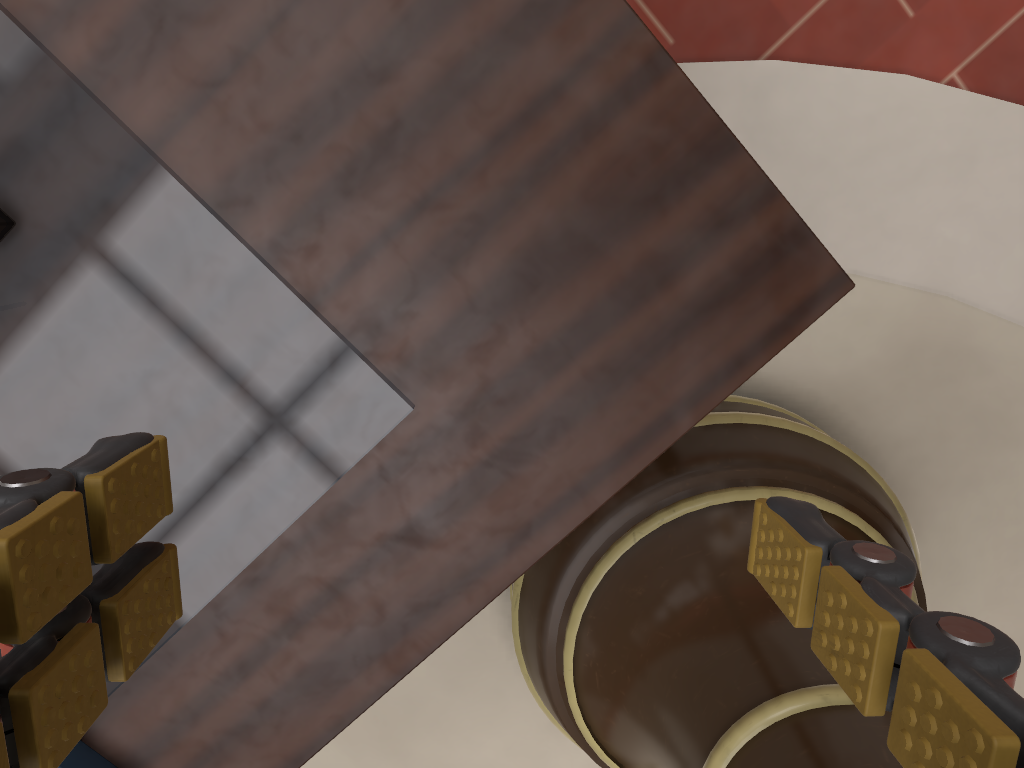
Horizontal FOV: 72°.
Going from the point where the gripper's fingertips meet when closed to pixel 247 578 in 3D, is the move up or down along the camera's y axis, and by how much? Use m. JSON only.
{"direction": "down", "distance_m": 0.101}

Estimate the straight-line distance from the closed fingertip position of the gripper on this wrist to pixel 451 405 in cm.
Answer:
30.2

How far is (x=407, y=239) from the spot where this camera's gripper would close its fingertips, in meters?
0.30

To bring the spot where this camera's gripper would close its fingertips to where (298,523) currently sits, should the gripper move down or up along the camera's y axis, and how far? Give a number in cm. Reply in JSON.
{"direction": "down", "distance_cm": 6.1}

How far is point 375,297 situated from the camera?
44.6 centimetres

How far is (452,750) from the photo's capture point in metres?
1.11

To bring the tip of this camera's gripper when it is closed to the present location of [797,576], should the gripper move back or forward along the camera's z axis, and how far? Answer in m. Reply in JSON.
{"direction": "back", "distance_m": 0.022}

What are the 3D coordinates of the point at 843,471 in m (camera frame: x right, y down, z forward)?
(0.396, 0.105, 0.848)

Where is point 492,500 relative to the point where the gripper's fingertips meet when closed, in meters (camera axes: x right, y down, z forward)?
(-0.003, 0.046, 0.318)

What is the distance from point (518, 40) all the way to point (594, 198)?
10.0 centimetres

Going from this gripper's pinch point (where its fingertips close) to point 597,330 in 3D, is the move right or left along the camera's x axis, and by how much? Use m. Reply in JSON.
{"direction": "right", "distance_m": 0.065}

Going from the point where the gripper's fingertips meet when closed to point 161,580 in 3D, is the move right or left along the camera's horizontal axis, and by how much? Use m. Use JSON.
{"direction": "left", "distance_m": 0.066}

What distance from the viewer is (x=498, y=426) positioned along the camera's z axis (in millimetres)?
470

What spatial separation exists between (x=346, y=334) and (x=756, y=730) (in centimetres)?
47.1

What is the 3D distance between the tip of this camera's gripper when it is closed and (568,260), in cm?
30.4

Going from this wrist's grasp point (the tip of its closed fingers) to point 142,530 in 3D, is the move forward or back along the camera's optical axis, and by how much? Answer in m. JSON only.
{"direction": "back", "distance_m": 0.020}

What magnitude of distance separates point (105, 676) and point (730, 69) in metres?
0.93

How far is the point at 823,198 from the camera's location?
3.025 ft

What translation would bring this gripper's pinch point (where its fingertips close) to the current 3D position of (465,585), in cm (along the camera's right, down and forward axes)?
(-2.2, 10.8, 33.3)

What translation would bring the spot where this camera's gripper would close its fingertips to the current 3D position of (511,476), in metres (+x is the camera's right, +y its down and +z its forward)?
(0.010, 0.029, 0.314)
